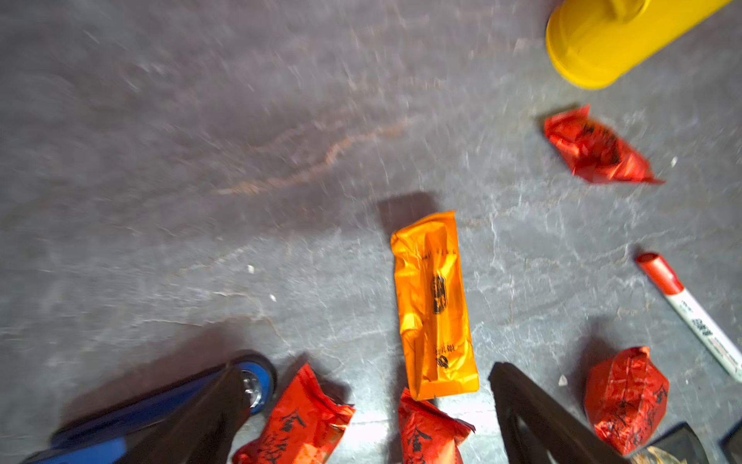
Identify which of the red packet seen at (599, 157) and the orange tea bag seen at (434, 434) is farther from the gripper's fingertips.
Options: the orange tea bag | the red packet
the red packet
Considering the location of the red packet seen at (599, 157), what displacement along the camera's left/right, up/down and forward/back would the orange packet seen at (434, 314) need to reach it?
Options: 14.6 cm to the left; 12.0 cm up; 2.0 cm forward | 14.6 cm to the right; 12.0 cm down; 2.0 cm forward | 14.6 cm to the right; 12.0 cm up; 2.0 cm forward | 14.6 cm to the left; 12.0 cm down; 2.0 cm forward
14.6 cm to the right; 12.0 cm up; 2.0 cm forward
